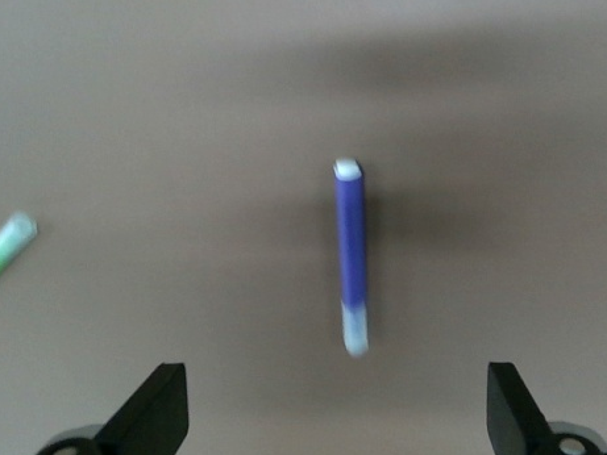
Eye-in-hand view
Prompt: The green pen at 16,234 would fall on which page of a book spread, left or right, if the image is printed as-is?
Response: Left

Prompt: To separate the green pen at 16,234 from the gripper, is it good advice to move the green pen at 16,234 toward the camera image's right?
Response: No

